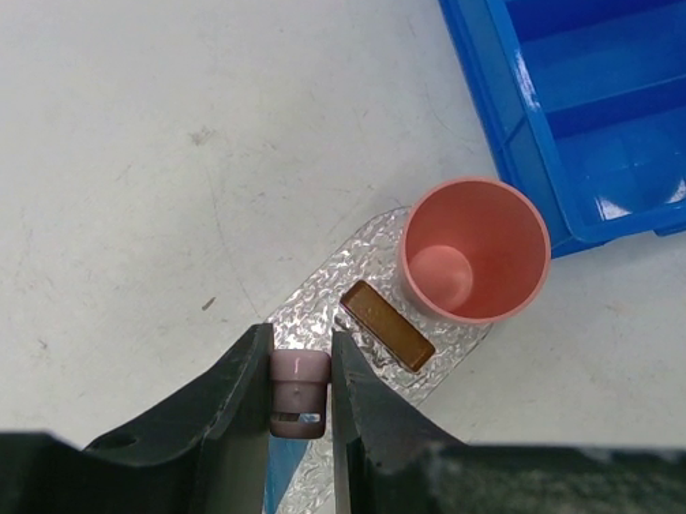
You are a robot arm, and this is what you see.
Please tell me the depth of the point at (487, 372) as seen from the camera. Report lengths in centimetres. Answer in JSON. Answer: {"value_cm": 37.7}
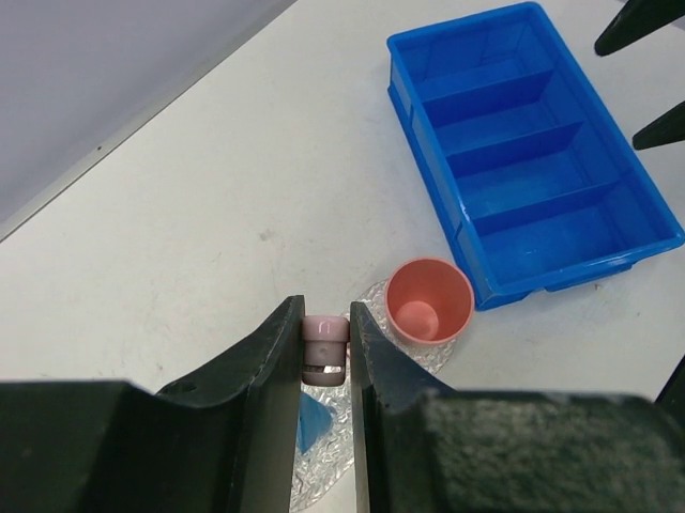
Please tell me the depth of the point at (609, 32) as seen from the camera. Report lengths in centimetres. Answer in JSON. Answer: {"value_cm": 26.8}
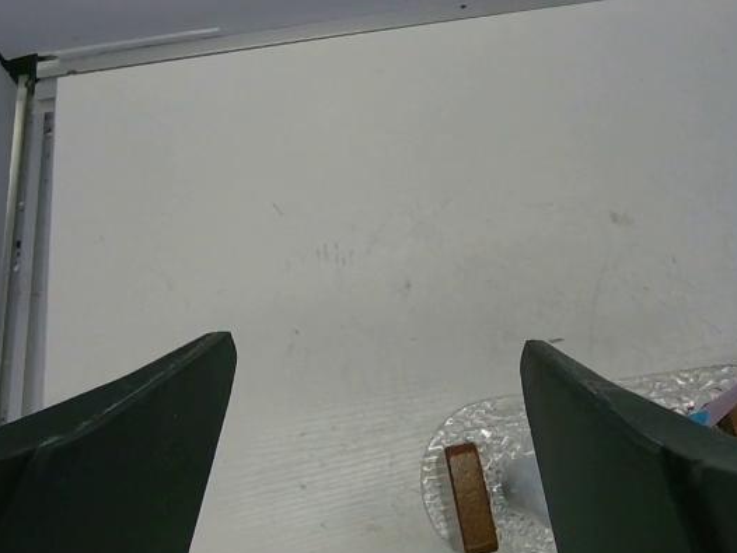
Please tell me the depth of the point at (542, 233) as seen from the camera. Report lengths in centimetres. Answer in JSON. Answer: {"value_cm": 46.3}
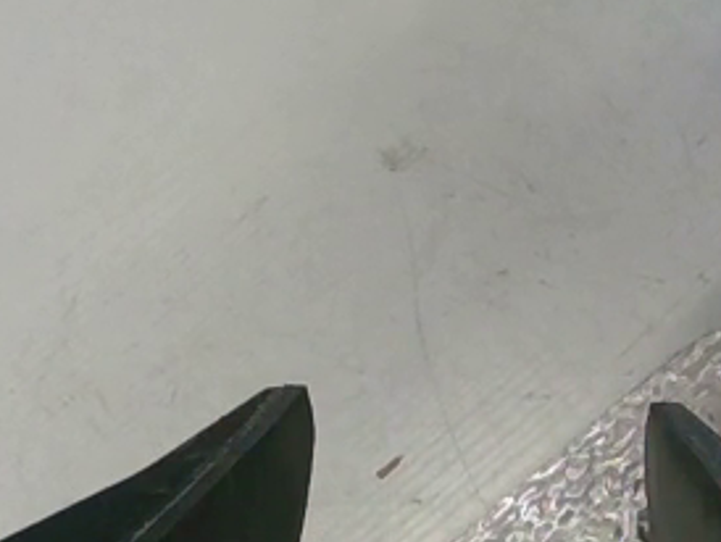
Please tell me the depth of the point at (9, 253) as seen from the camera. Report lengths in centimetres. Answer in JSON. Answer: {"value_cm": 45.9}
